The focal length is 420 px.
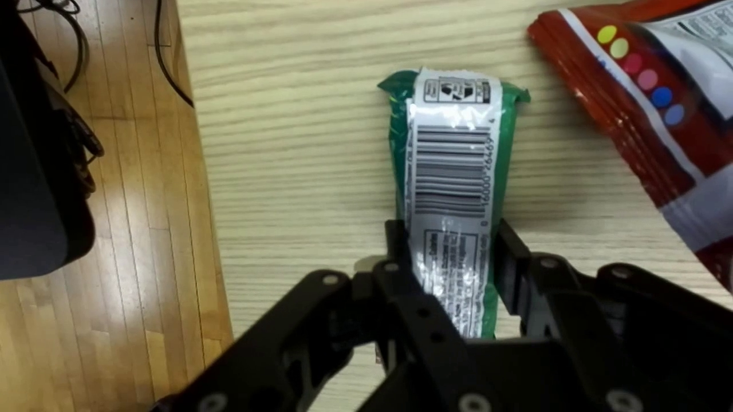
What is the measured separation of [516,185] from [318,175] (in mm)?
83

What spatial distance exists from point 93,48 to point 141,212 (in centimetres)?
40.1

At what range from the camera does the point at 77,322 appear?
1.229 metres

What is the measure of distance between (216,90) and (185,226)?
97.8cm

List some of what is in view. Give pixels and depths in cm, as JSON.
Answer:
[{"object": "green bar", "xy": [452, 160], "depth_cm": 14.5}, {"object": "table", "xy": [292, 143], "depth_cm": 18.1}]

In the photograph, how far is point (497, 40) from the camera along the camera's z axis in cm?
15.5

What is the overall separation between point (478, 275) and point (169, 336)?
4.060ft

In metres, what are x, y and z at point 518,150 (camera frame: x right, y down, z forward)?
(0.058, -0.020, 0.164)

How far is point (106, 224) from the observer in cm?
111.0

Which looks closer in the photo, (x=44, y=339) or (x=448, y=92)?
(x=448, y=92)

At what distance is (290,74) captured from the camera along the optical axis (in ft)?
0.566

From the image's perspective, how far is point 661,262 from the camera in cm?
16.7

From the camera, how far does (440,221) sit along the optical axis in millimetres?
152

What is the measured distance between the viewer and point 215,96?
0.593 ft

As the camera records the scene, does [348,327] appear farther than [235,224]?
No

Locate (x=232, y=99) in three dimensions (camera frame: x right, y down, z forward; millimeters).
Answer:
(-59, -44, 180)

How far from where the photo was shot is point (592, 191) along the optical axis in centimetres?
16.3

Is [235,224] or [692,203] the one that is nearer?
[692,203]
